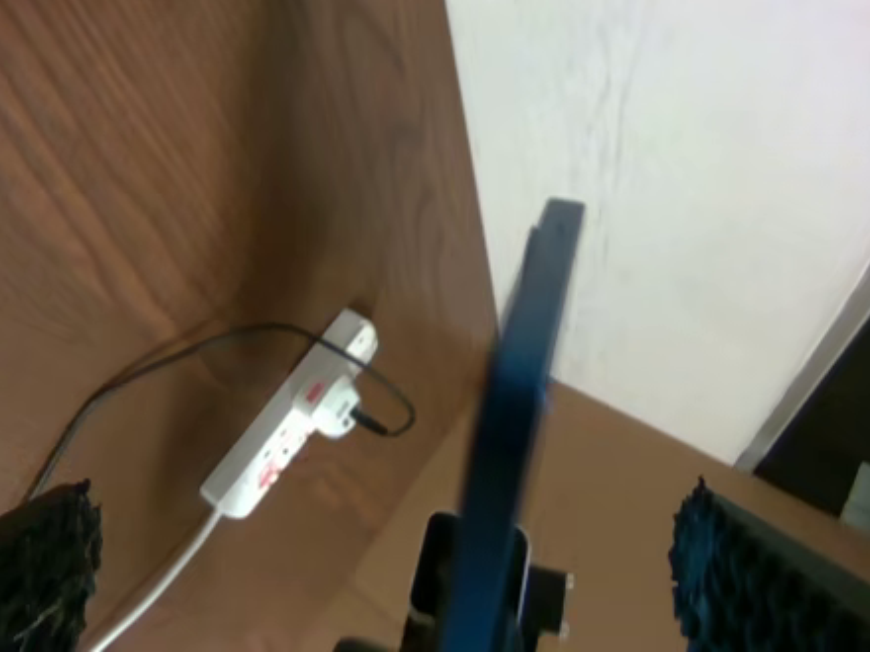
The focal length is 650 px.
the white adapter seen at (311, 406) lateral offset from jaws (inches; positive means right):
-2.7
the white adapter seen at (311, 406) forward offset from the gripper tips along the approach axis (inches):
14.5
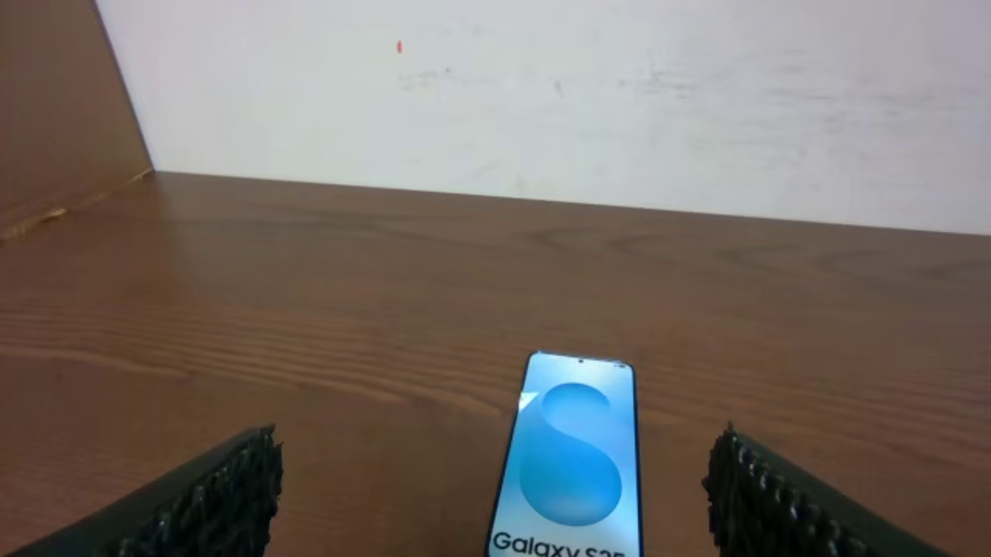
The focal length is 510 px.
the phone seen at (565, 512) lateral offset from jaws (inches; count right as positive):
1.4
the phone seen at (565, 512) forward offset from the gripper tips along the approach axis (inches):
4.2
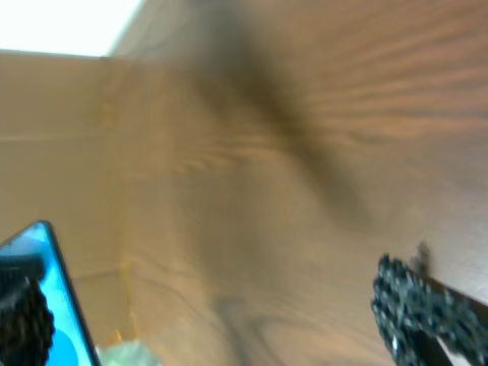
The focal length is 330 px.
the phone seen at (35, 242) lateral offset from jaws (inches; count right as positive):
-5.0
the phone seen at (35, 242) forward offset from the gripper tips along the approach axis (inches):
5.4
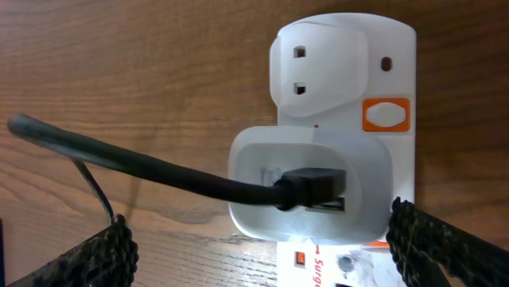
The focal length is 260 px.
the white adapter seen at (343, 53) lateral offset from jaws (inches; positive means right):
1.7
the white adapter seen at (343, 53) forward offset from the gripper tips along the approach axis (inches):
2.2
